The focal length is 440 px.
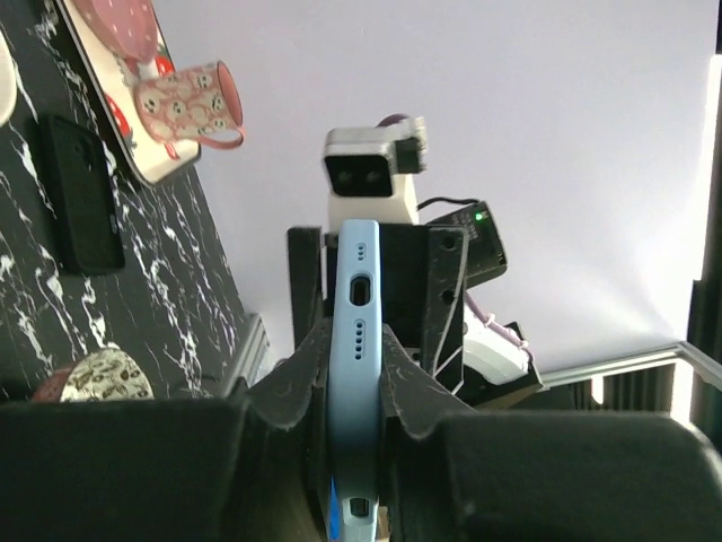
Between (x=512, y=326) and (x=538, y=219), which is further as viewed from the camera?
(x=538, y=219)

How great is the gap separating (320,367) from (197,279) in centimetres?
61.4

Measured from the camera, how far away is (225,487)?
35 millimetres

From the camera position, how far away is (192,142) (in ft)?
2.386

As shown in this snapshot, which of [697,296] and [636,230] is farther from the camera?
[697,296]

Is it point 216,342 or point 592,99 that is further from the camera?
point 592,99

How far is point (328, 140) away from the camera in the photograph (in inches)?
10.45

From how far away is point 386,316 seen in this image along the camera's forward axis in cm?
28.9

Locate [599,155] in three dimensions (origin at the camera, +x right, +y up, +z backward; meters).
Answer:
(0.449, 0.227, -0.827)

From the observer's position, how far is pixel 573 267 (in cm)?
91.6

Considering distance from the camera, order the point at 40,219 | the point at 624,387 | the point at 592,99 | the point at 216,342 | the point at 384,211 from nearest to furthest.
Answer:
the point at 384,211 < the point at 40,219 < the point at 216,342 < the point at 592,99 < the point at 624,387

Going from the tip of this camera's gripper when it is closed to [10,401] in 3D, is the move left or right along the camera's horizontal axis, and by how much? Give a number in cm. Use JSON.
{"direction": "left", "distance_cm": 24.7}

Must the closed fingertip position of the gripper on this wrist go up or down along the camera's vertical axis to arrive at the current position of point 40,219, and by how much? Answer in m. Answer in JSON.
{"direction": "up", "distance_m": 0.067}

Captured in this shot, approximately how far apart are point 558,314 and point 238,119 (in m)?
0.761

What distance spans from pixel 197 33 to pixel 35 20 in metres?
0.360

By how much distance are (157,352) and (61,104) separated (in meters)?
0.278

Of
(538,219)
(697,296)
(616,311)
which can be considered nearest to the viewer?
(538,219)

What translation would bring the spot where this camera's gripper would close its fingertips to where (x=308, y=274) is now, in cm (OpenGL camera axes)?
(-3.2, 1.9, -12.3)

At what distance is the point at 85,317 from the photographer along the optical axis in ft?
1.313

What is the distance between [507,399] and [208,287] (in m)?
0.473

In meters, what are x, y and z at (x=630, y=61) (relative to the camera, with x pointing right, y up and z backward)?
(0.471, 0.376, -0.767)

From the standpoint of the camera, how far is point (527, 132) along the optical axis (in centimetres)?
81.1

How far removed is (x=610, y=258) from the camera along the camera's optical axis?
909 mm

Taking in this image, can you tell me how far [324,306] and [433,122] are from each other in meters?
0.618

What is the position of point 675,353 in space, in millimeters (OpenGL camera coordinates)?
(707, -178, -985)

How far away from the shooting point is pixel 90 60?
0.487 meters

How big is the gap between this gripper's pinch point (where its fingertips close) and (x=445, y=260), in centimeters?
12.6
